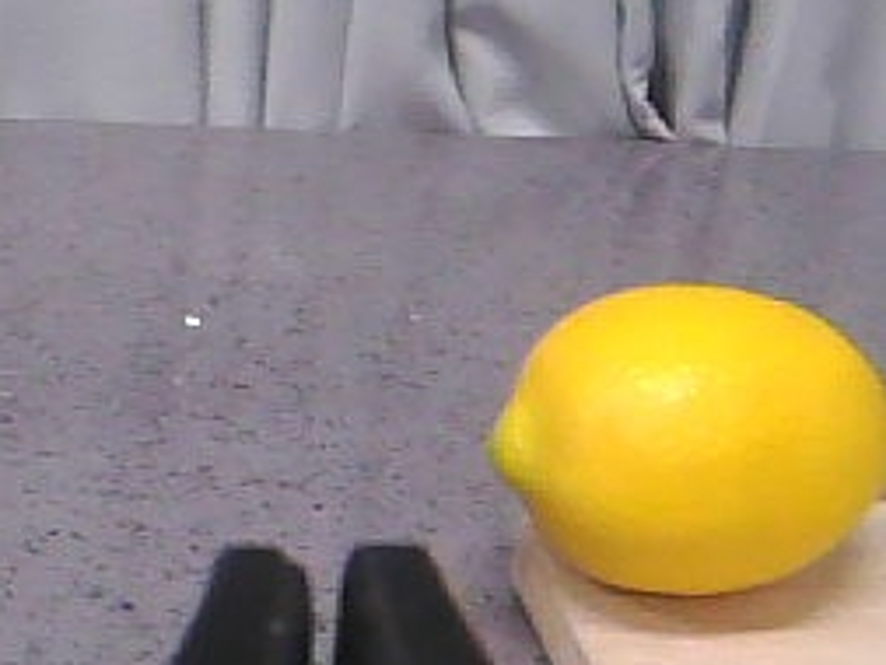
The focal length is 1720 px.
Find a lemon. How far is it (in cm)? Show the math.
Pixel: (695, 439)
Endpoints: (568, 560), (815, 313)
Apparent size = sqrt((815 - 568)**2 + (560 - 313)**2) = 349 px
Real size ~ 7.6 cm
Distance from the camera = focal length * real size / apparent size = 1720 * 7.6 / 349 = 37.5 cm
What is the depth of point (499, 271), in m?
0.600
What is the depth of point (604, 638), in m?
0.356
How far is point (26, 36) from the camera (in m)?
0.705
